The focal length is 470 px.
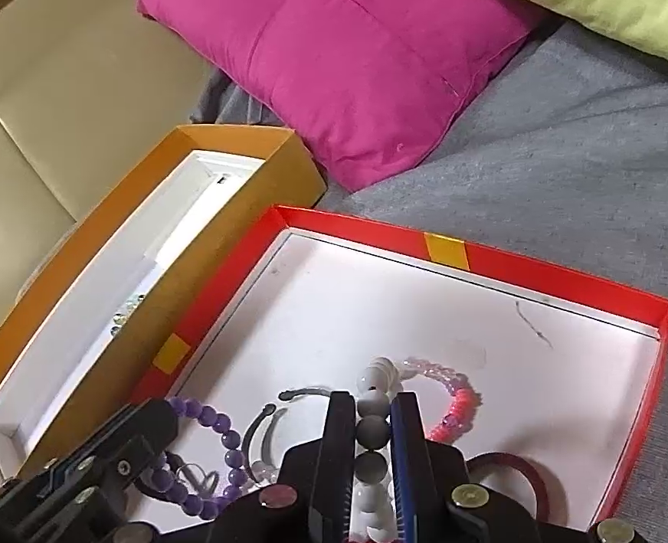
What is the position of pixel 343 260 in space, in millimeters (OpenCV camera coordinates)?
(6, -7, 306)

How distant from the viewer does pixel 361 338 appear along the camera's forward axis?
26.1 cm

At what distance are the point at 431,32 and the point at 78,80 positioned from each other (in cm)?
40.2

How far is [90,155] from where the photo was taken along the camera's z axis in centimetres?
46.4

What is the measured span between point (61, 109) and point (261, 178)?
318mm

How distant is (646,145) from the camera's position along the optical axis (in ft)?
0.876

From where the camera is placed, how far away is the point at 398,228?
0.261 meters

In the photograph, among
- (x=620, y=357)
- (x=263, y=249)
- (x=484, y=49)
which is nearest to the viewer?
(x=620, y=357)

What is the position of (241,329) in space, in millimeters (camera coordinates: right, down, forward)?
(-62, 39, 310)

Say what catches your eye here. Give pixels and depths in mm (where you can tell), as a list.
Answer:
- pink-and-clear bracelet [447,394]
- red tray [643,409]: 160 mm
- purple bracelet [206,432]
- grey open bangle [275,424]
- orange box [83,355]
- white bead bracelet [378,378]

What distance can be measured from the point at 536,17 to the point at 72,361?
526 mm

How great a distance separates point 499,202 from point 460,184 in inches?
1.26

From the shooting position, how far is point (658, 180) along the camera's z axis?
0.812 ft

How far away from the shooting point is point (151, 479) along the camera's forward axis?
0.169 meters

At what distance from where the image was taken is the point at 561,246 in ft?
0.814

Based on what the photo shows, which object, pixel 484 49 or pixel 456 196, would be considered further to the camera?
pixel 484 49

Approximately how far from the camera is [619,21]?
26.6cm

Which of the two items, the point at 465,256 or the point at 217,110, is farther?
the point at 217,110
